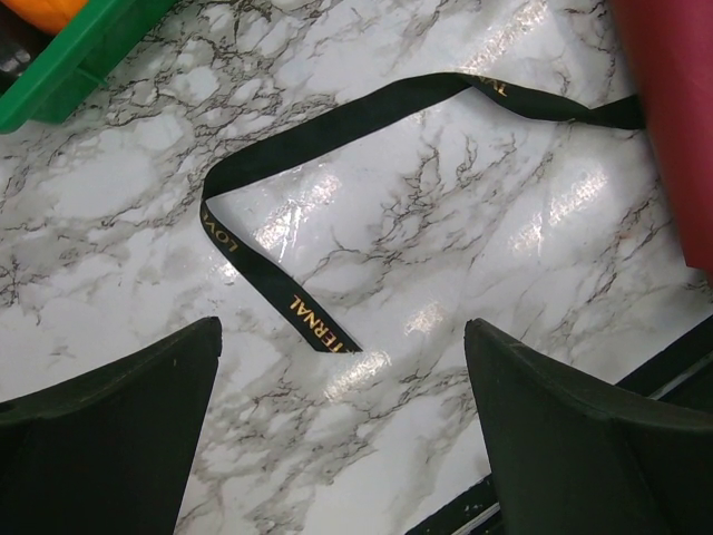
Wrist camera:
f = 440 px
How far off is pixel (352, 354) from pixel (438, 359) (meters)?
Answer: 0.064
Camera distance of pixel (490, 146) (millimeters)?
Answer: 306
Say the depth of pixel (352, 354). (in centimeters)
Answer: 32.4
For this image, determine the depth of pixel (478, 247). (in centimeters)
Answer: 31.5
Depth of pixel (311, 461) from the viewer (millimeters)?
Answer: 334
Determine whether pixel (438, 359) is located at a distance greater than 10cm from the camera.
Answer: Yep.
